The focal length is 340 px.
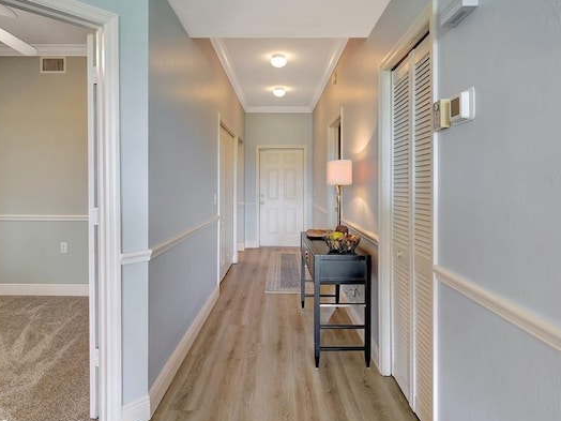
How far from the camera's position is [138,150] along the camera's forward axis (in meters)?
1.77

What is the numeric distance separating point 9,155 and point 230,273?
9.65 feet

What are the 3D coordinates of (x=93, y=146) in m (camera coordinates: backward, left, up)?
(-1.74, 0.96, 0.33)

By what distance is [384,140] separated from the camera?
7.11 ft

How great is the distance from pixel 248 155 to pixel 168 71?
461 cm

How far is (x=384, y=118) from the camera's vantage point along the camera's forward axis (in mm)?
2177

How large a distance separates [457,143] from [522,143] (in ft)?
1.20

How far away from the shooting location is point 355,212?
9.77ft

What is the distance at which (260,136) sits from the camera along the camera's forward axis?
6.68 metres

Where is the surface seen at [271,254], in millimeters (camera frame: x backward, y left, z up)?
(-6160, 166, -790)

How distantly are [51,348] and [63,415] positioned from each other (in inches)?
36.7

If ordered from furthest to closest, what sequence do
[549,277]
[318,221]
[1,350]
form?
[318,221], [1,350], [549,277]

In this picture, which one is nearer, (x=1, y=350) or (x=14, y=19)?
(x=1, y=350)

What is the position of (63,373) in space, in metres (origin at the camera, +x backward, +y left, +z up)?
(-2.23, 1.42, -1.06)

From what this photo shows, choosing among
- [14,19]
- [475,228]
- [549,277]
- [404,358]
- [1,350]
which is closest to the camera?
[549,277]

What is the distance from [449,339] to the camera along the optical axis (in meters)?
1.41

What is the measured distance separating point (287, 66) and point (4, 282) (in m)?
4.11

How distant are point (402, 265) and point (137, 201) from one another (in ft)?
5.02

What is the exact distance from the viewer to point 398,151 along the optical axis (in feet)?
6.72

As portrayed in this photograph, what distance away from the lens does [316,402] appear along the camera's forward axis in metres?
1.96

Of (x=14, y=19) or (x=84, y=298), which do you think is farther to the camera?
(x=84, y=298)

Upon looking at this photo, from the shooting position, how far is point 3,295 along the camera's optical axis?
12.3 feet
